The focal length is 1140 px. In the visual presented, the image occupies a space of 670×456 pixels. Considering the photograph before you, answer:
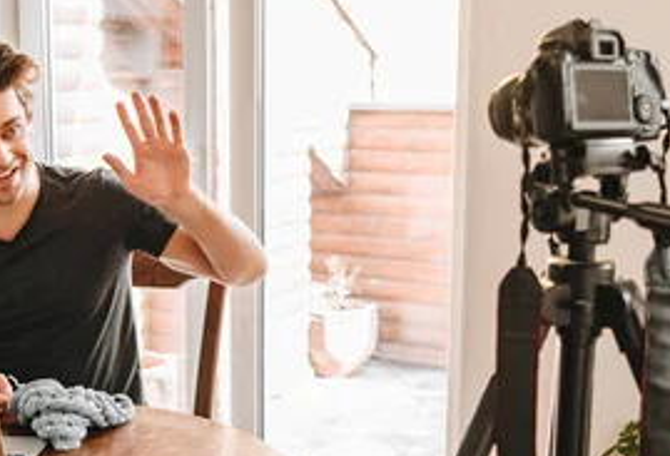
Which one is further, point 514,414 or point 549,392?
point 549,392

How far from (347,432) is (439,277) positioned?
49cm

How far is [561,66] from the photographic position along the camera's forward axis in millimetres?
1190

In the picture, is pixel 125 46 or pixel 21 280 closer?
pixel 21 280

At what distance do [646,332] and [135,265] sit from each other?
1.20 m

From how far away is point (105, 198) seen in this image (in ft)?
6.79

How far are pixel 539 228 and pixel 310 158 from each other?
4.80 ft

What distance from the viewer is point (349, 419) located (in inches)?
108

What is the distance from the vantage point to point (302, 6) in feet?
8.67

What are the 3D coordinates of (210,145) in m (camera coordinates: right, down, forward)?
(-0.30, -0.20, 2.70)

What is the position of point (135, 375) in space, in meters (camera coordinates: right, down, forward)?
(-0.38, 0.28, 2.12)

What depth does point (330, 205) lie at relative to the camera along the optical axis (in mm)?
2671

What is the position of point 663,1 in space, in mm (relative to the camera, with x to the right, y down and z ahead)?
(543, -375, 1976)

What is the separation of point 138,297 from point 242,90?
0.67 m

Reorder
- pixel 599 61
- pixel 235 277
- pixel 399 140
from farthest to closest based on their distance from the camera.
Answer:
1. pixel 399 140
2. pixel 235 277
3. pixel 599 61

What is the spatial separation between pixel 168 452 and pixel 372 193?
3.85 ft

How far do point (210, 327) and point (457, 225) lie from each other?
0.51 m

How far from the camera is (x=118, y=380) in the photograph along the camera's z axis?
2094 mm

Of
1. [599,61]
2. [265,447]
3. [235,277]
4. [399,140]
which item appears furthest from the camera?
[399,140]

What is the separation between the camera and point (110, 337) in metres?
2.07

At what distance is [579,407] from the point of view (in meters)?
1.28

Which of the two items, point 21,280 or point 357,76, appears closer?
point 21,280

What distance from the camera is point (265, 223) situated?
2.67 meters
